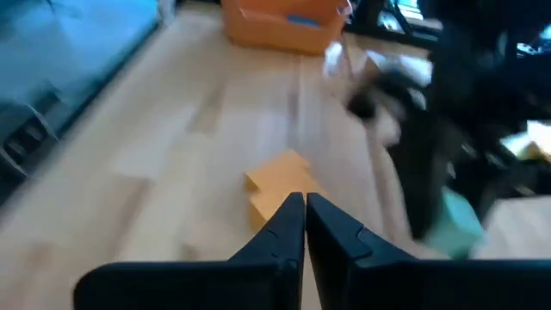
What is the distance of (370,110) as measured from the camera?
0.219m

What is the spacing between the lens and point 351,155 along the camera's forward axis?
0.323m

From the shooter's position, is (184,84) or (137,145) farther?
(184,84)

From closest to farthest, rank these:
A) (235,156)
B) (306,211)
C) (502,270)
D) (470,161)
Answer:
1. (502,270)
2. (306,211)
3. (470,161)
4. (235,156)

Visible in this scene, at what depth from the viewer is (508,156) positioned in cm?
20.3

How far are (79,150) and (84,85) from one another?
105 millimetres

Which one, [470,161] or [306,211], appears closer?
[306,211]

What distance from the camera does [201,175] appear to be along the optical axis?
268 mm

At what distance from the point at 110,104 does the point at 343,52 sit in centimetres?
37.8

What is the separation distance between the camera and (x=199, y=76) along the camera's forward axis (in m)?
0.375

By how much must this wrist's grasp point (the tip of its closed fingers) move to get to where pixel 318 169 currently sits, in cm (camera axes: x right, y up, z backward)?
(3.0, 0.4, -19.1)

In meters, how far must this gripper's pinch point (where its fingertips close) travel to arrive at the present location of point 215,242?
0.143

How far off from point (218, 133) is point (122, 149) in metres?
0.095

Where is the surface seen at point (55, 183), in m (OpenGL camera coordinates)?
(-0.191, -0.024, -0.235)

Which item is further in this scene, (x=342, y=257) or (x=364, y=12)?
(x=364, y=12)

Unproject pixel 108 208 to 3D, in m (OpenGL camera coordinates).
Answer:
(-0.142, -0.044, -0.229)

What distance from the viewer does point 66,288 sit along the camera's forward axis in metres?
0.187

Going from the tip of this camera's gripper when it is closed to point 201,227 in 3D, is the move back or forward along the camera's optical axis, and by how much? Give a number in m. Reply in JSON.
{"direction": "forward", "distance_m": 0.123}

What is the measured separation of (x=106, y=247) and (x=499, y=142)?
30.0 cm

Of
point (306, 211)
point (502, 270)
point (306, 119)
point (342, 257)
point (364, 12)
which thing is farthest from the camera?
point (364, 12)

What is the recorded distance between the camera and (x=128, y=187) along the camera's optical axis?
246mm

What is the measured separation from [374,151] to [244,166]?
0.515 feet

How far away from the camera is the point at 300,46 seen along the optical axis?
0.451m

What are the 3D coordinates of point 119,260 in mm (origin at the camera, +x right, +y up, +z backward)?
(-119, -77, -204)

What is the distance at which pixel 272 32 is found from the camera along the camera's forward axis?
0.430m

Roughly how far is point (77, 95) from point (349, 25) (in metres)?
0.477

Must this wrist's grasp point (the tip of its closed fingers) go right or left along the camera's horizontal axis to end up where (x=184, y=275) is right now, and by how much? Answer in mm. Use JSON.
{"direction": "left", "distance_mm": 23}
